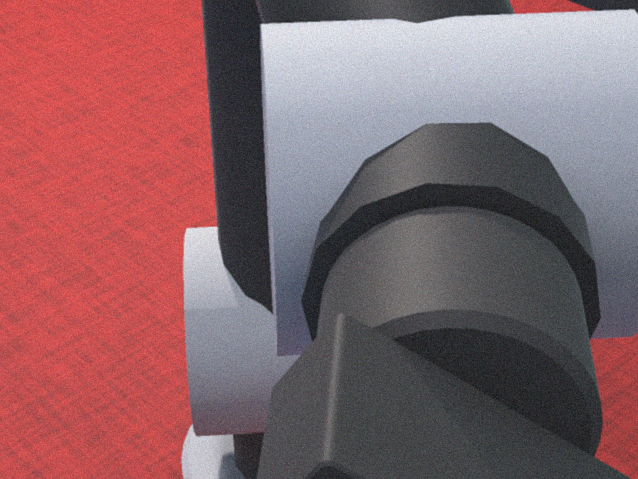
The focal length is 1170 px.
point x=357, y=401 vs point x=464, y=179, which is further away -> point x=464, y=179
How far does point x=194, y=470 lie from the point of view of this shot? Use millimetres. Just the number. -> 654
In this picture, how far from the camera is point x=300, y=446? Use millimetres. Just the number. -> 242
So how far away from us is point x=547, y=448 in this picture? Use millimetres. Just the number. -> 275
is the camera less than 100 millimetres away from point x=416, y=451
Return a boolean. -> False
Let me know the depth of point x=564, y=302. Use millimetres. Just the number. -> 289
